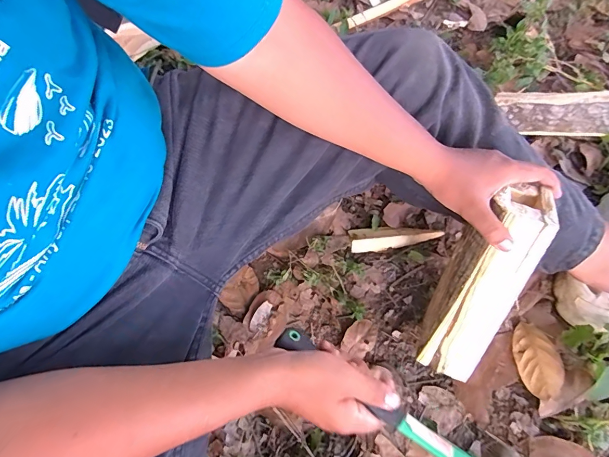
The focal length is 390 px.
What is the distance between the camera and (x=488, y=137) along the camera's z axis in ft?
1.587

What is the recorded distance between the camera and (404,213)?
0.683 meters

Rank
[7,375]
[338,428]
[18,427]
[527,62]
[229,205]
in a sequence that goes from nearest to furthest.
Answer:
[18,427] < [7,375] < [338,428] < [229,205] < [527,62]

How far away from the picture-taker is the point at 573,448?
1.744 feet

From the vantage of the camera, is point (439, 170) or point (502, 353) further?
point (502, 353)

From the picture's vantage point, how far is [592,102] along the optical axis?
711 millimetres

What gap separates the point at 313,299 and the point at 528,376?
325 mm

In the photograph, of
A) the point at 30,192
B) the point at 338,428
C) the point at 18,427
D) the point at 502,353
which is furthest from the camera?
the point at 502,353

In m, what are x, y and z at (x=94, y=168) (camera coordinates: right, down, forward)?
(-0.147, -0.042, 0.268)

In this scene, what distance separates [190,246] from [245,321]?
10.30 inches

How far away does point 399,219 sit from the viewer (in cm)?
67.9

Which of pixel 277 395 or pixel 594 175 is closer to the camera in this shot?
pixel 277 395

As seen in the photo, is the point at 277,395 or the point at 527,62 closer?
the point at 277,395

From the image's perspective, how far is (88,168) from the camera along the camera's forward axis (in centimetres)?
26.5

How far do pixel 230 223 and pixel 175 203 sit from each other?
0.200ft

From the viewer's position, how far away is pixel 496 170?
429 millimetres

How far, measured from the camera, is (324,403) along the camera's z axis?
0.345 metres

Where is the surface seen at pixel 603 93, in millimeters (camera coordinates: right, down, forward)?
(533, -242, 715)

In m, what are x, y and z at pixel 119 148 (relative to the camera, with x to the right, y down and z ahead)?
(-0.139, -0.061, 0.289)

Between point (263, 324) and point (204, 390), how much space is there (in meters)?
0.295

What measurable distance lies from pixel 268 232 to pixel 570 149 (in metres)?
0.601

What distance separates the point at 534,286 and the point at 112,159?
2.052 ft

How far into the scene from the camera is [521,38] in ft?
2.175
